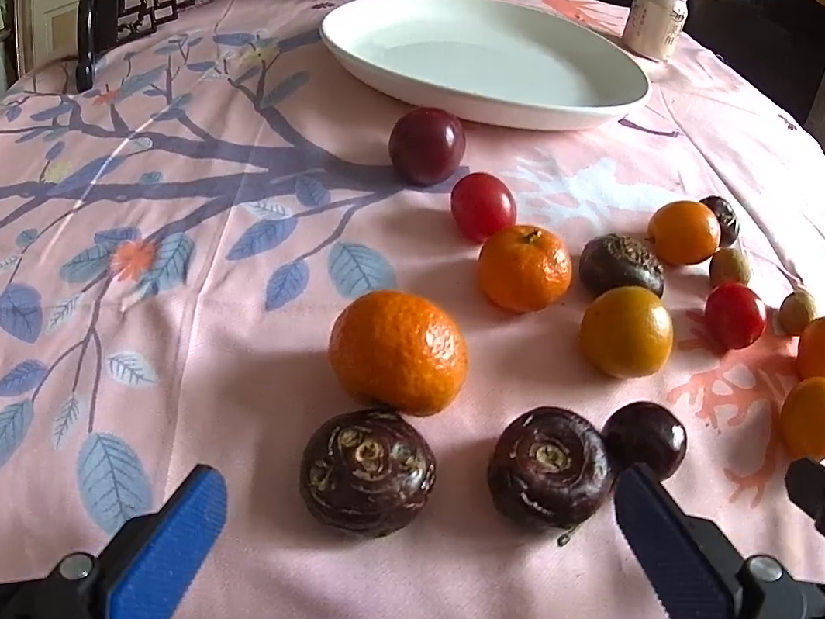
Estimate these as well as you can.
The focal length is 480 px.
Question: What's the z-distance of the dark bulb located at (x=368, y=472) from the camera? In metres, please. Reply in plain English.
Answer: The dark bulb located at (x=368, y=472) lies at roughly 0.131 metres from the camera.

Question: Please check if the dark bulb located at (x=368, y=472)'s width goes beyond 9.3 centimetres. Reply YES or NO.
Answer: NO

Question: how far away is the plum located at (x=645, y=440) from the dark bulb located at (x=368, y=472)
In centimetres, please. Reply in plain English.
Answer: Taking depth into account, the dark bulb located at (x=368, y=472) and the plum located at (x=645, y=440) are 9.1 centimetres apart.

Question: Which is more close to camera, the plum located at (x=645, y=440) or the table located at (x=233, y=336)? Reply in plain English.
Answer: Between the plum located at (x=645, y=440) and the table located at (x=233, y=336), the one that comes first in depth is the plum.

